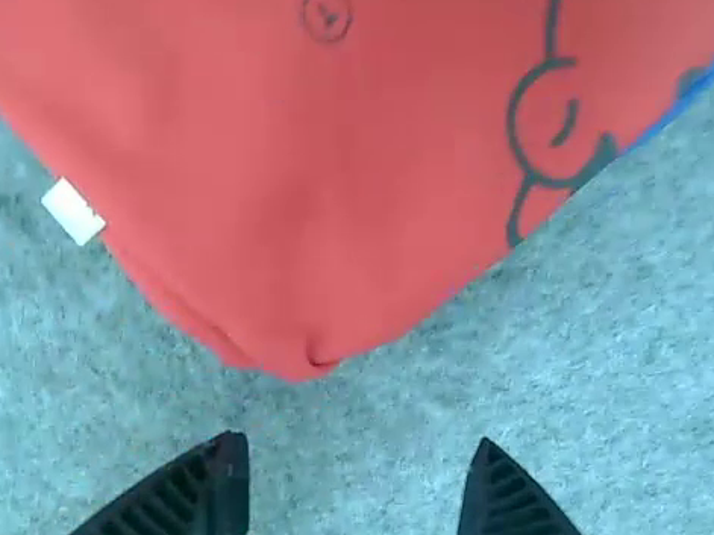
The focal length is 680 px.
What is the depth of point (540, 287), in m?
0.211
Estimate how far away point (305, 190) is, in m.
0.155
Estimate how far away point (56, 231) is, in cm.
20.3
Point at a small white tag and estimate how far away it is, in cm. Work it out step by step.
Position in the image: (64, 202)
Edge pixels: (51, 188), (94, 236)
Apparent size = √((94 - 51)² + (236 - 188)²) = 64 px
Physical size ≈ 1.5 cm
Distance = focal length · physical size / apparent size = 680 · 1.5 / 64 = 15.9 cm
